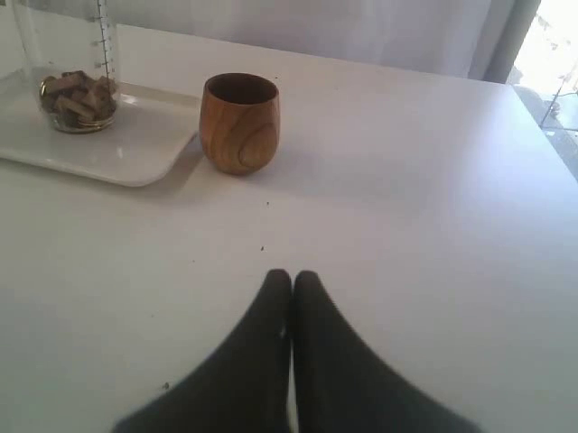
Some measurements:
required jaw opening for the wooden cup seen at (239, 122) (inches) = 2.8
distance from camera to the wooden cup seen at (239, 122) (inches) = 14.8
